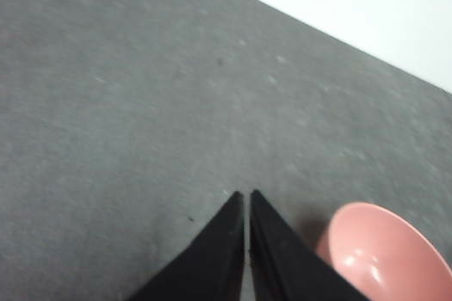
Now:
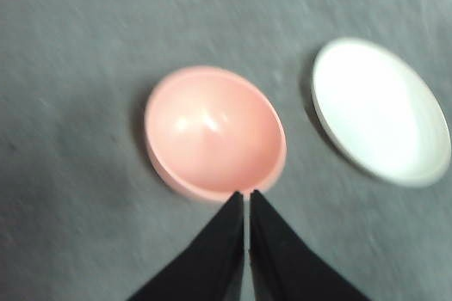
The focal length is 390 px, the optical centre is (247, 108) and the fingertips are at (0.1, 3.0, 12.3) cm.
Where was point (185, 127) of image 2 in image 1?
[348, 263]
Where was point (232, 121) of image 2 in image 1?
[399, 273]
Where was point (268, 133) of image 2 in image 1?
[442, 294]
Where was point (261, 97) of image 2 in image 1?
[435, 252]
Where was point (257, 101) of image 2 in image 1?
[431, 255]
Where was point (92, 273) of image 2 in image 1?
out of view
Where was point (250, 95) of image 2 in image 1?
[424, 247]
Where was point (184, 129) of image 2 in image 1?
[349, 265]
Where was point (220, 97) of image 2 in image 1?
[392, 243]
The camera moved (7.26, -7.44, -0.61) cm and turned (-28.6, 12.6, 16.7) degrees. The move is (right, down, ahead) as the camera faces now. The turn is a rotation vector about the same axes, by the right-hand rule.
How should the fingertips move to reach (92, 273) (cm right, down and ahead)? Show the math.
Same point in image 1: out of view, so can't triangulate
Depth by eye ≈ 27.6 cm
Right of the camera ≈ -10.9 cm
Down from the camera ≈ 11.5 cm
Offset = (right, down, depth) - fingertips = (-10.9, 11.5, 27.6) - (0.1, 3.0, 12.3) = (-11.0, 8.5, 15.3) cm
If I closed now, would that point be between the fingertips? no
